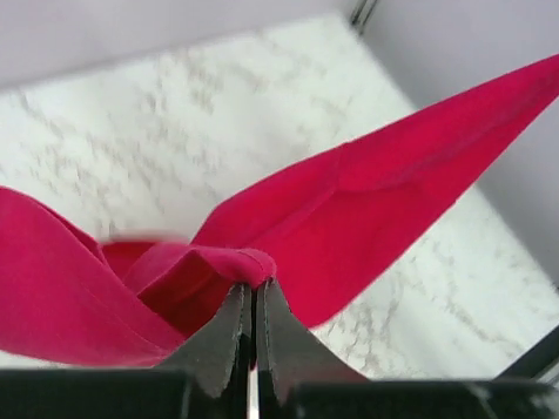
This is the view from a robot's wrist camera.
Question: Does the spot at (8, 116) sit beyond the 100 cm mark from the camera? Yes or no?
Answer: no

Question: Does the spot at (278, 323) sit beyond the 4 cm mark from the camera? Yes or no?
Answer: yes

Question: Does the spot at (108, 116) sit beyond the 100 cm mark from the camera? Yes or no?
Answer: no

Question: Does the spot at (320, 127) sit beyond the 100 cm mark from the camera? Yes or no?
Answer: no

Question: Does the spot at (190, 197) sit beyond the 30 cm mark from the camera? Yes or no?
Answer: yes

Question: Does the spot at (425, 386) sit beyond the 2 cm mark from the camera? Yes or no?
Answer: yes

